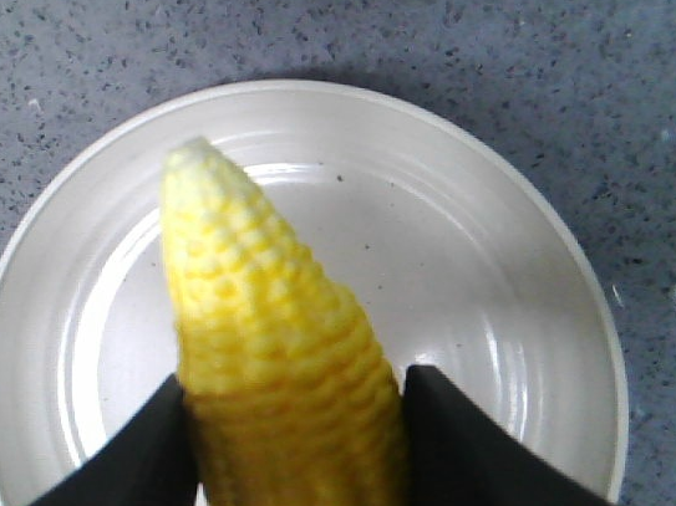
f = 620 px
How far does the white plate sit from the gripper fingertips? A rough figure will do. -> 0.09 metres
